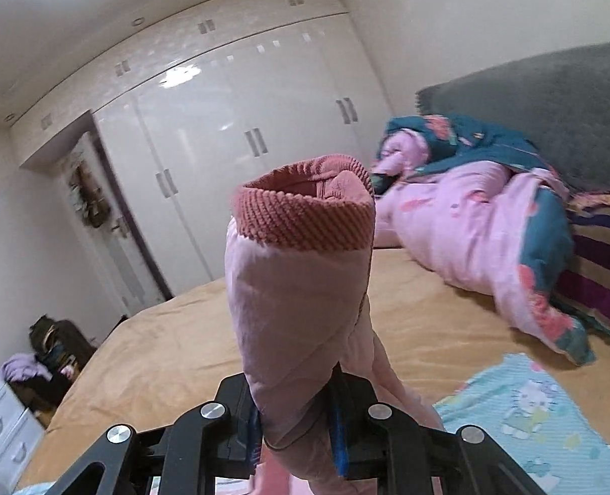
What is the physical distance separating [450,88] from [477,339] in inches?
58.10

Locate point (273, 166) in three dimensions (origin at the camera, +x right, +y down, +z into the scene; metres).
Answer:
(-0.255, -0.667, 2.470)

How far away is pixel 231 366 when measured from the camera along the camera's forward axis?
818 mm

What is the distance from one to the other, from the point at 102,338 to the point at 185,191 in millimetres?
1784

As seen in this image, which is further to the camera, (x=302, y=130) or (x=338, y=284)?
(x=302, y=130)

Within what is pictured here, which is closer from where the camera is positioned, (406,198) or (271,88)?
(406,198)

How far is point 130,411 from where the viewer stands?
0.726 metres

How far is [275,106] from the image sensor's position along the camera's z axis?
7.692ft

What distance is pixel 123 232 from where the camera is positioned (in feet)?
8.540

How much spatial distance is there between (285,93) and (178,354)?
2155 millimetres

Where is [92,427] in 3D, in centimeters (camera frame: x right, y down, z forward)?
(-68.3, 55.8, 68.3)

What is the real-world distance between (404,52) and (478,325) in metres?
2.083

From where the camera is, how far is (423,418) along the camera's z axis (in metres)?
0.113

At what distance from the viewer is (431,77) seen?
174.0 centimetres

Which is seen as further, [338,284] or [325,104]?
[325,104]

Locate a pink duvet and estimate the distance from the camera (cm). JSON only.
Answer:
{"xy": [473, 227], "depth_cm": 61.3}

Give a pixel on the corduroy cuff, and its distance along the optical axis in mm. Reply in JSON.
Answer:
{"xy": [303, 217], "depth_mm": 61}

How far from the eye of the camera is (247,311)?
7.0cm

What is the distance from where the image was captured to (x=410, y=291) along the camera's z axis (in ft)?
2.851
